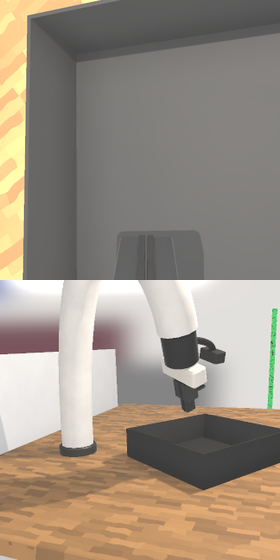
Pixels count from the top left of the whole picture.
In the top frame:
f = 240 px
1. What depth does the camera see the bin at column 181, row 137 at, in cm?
20.6
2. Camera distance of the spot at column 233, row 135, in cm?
19.4
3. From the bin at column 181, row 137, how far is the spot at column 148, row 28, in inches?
3.7
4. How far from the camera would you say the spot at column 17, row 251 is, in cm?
24.5
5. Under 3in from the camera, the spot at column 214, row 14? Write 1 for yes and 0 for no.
0
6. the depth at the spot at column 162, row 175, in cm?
20.8
